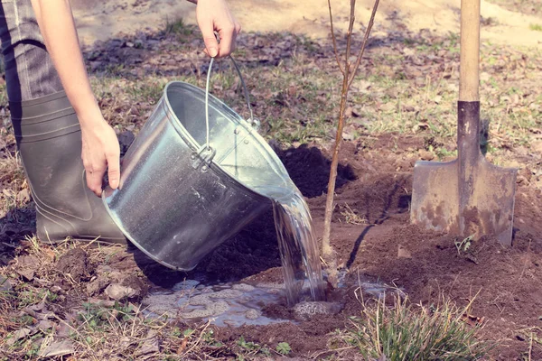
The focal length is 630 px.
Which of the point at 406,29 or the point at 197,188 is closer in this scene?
the point at 197,188

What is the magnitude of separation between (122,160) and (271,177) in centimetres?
65

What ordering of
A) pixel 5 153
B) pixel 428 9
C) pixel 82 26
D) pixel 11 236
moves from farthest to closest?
pixel 428 9 → pixel 82 26 → pixel 5 153 → pixel 11 236

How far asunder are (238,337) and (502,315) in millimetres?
1086

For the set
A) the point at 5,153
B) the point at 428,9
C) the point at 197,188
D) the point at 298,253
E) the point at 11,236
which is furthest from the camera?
the point at 428,9

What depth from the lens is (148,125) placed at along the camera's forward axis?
2.53 meters

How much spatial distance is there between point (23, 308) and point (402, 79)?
15.8 ft

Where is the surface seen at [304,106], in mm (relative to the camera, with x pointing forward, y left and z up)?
(5309, -287, 623)

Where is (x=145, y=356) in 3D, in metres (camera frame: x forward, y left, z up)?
(2.08, 0.42, -0.58)

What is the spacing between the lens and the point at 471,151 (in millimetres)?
3361

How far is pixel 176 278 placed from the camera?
9.91ft

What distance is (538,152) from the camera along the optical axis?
4523mm

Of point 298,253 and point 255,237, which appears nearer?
point 298,253

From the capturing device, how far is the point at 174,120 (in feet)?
7.63

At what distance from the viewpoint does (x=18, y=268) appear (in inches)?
113

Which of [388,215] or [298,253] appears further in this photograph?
[388,215]

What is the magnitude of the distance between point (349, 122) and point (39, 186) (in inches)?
103

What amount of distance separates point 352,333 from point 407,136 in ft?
9.42

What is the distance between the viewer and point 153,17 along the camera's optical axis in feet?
29.1

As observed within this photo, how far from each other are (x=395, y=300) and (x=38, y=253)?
173 centimetres

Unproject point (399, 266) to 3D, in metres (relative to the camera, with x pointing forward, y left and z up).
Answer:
(3.02, -0.62, -0.42)

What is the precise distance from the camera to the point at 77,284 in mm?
2791

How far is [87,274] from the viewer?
113 inches
